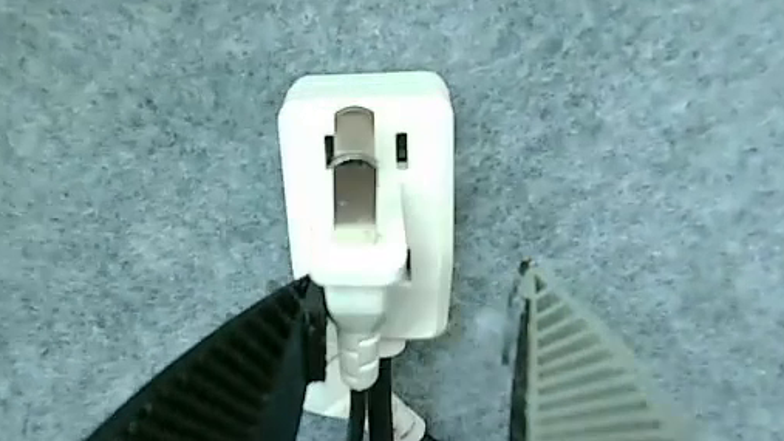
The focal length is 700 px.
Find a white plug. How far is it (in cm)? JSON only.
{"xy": [367, 140], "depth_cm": 11.1}
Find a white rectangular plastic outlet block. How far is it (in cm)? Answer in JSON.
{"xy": [409, 104], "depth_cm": 11.4}
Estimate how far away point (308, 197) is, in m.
0.122
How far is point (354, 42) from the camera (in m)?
0.127
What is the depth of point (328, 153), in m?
0.119
